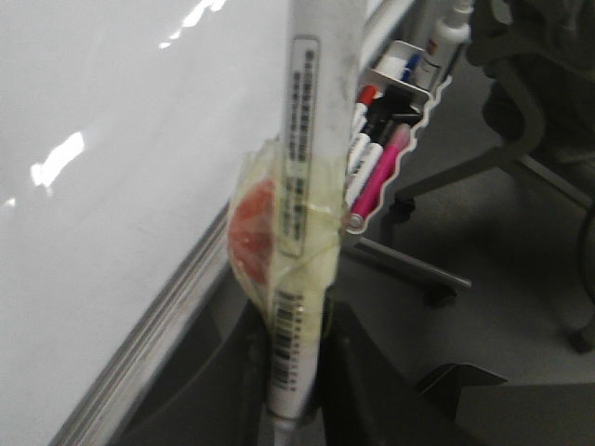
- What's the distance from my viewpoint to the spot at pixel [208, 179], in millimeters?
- 209 mm
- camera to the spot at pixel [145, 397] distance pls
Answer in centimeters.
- 17.8 cm
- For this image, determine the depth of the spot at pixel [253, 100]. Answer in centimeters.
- 23.0 cm
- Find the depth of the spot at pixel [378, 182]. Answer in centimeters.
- 42.2 cm
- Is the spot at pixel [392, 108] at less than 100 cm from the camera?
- Yes
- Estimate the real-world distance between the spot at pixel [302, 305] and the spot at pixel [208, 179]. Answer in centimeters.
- 12.7 cm
